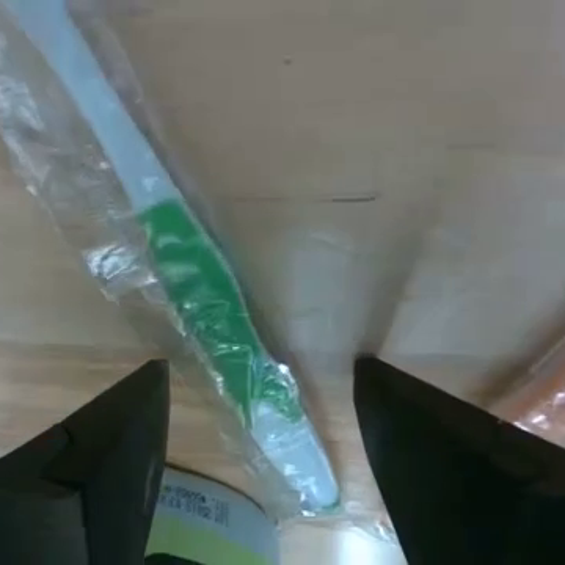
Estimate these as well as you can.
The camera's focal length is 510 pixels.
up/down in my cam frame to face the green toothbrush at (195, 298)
The gripper should go up.

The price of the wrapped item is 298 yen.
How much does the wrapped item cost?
The wrapped item costs 298 yen.

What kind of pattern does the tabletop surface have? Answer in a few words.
Light wood grain

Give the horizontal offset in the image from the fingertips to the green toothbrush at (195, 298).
Roughly 1.5 cm left.

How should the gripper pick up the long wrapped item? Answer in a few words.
Gently grip across its handle

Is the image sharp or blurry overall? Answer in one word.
Blurry

